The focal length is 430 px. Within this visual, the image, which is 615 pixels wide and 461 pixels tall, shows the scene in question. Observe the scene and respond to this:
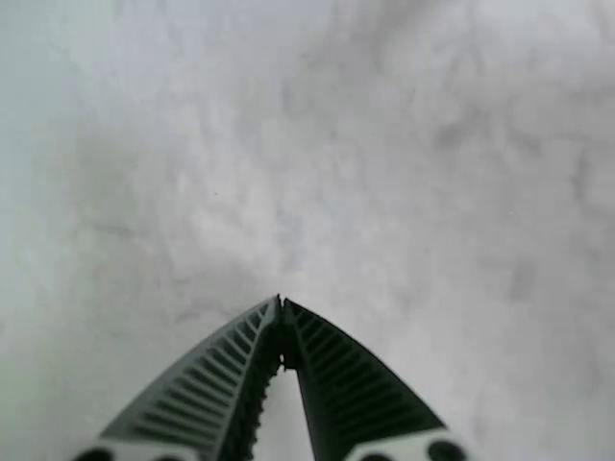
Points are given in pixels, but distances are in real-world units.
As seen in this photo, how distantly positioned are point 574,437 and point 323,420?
95 mm

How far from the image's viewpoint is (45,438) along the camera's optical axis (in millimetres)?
178

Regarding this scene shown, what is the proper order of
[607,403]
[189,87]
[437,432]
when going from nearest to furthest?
[437,432] < [607,403] < [189,87]

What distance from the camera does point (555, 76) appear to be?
13.6 cm

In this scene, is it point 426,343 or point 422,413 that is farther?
point 426,343

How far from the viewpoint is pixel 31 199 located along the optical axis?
7.19 inches

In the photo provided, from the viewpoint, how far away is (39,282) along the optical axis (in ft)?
0.593

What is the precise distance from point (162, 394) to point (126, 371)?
0.304 ft

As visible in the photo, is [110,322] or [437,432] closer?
[437,432]

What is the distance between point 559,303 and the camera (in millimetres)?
135

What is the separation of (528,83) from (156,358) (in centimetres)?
16.3

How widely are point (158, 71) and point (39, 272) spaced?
96 mm

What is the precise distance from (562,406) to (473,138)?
0.088 meters

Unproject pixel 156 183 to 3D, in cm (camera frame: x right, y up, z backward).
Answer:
(-5.9, 1.8, -16.9)

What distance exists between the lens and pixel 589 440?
0.434ft

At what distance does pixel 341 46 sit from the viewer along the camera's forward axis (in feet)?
0.500

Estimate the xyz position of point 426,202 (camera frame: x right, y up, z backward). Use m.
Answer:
(0.039, 0.010, -0.145)

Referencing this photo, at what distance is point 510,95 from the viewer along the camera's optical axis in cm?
13.9

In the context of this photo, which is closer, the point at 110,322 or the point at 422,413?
the point at 422,413

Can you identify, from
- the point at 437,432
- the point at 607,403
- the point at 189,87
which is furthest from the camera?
the point at 189,87

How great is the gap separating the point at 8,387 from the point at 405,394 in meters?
0.178

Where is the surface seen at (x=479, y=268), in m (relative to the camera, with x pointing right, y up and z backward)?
(0.056, -0.012, -0.141)

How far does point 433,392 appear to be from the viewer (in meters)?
0.144
